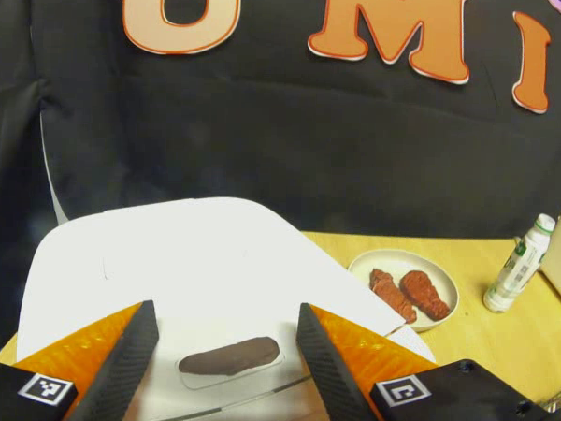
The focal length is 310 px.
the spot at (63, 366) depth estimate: 73 mm
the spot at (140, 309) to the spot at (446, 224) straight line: 754 mm
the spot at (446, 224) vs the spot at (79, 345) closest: The spot at (79, 345)
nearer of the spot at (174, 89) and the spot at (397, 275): The spot at (397, 275)
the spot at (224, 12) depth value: 476 mm
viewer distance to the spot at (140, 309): 139 mm
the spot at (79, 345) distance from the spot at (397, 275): 497 mm
